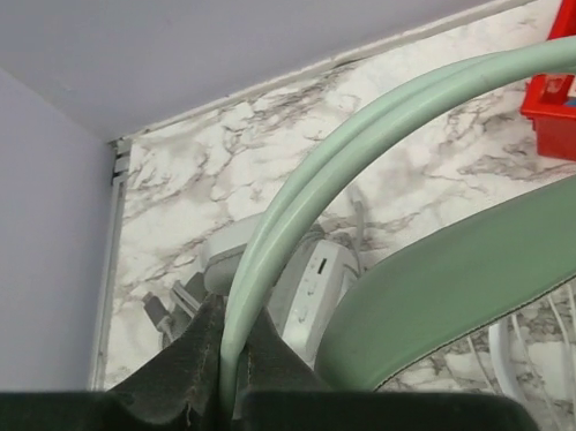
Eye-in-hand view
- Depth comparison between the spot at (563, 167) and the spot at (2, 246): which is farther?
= spot at (2, 246)
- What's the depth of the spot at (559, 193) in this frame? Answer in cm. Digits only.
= 11.7
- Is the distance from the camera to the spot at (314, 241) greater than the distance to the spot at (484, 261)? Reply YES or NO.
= YES
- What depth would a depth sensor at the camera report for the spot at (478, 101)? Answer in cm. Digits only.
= 48.3
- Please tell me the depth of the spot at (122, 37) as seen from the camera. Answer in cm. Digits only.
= 55.4
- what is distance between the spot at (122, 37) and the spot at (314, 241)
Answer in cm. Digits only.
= 33.8
